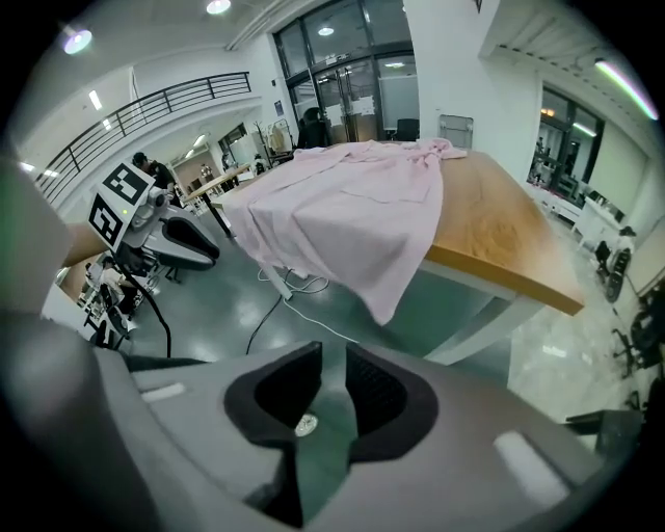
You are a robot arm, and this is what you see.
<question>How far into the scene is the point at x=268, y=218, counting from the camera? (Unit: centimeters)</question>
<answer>31.0cm</answer>
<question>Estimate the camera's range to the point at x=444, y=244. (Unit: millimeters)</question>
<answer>151mm</answer>
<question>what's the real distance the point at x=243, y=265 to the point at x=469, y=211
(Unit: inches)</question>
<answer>69.6in</answer>
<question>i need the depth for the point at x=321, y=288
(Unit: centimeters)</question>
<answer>118.5cm</answer>
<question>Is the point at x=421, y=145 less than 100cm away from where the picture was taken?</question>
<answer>yes</answer>
